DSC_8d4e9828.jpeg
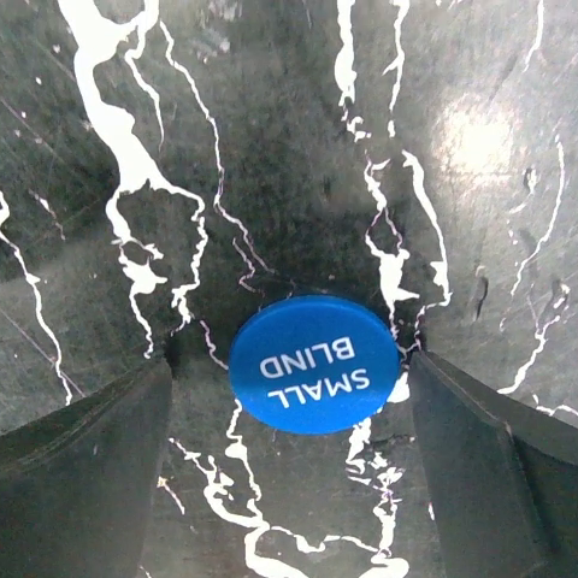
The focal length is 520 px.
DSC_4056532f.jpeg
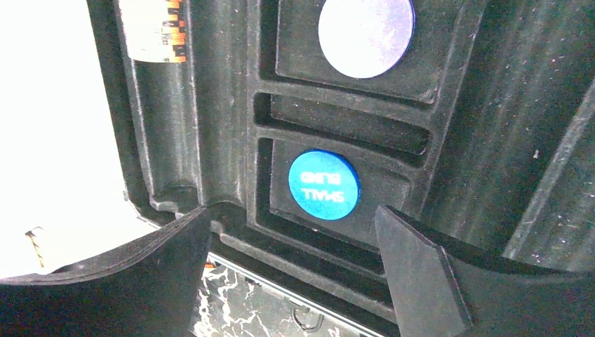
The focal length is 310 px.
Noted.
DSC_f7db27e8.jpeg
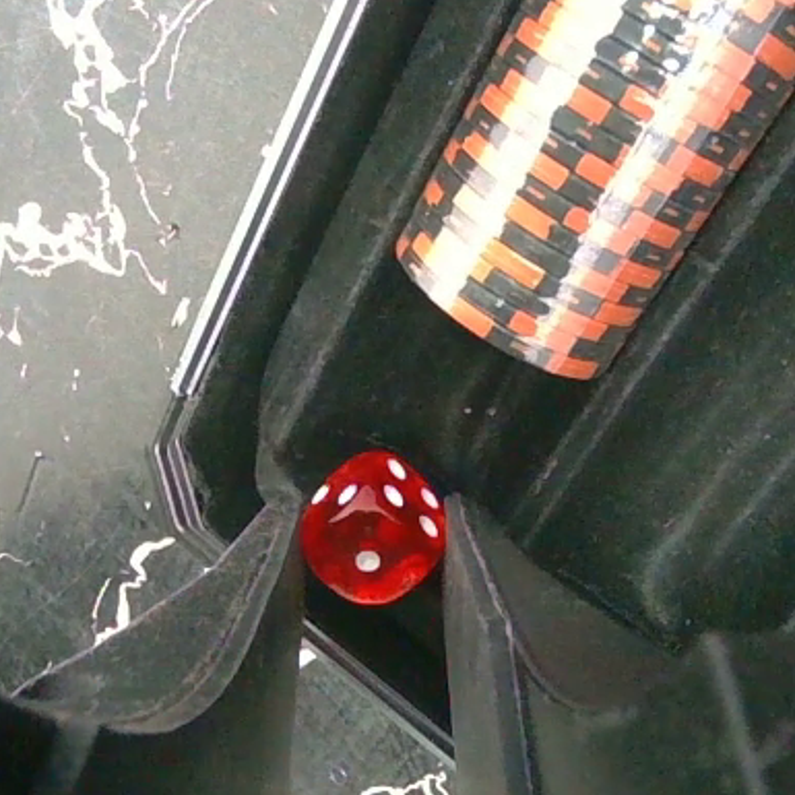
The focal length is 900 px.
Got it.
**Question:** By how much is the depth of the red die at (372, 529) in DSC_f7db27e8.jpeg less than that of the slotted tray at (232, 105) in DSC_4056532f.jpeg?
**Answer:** 6.8 centimeters

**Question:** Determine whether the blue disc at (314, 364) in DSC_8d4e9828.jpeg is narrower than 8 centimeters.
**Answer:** yes

